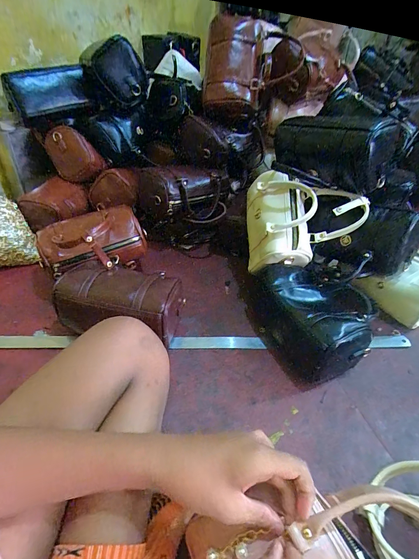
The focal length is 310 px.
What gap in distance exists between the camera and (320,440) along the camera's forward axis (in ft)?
1.662

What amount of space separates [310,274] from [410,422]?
0.323 metres

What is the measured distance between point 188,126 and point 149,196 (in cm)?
22.9

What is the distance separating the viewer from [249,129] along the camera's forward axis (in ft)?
3.002

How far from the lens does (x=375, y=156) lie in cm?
60.8

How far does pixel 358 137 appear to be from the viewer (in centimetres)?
60.4

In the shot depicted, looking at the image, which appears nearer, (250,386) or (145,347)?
(145,347)

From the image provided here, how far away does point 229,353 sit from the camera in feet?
2.067

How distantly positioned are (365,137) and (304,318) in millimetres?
367

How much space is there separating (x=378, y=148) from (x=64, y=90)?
0.799 meters

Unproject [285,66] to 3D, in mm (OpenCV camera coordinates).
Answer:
(199, -558, 812)

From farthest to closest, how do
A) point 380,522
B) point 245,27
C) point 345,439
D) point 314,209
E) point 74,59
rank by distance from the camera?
point 74,59
point 245,27
point 314,209
point 345,439
point 380,522

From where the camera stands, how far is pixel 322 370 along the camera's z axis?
0.570 m

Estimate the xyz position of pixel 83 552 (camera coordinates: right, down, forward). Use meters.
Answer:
(-0.116, 0.252, 0.286)

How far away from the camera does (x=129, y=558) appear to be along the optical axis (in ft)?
0.981

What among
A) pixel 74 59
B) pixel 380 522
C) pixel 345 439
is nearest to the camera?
pixel 380 522

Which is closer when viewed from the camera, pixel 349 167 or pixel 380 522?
pixel 380 522

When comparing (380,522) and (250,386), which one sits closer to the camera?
(380,522)

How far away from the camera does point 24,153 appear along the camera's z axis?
96.6 centimetres

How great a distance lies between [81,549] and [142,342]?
20.7 centimetres

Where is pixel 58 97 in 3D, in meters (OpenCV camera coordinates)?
(-0.413, -0.498, 0.849)

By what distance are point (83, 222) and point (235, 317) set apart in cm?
41.1

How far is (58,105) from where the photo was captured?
0.879 meters
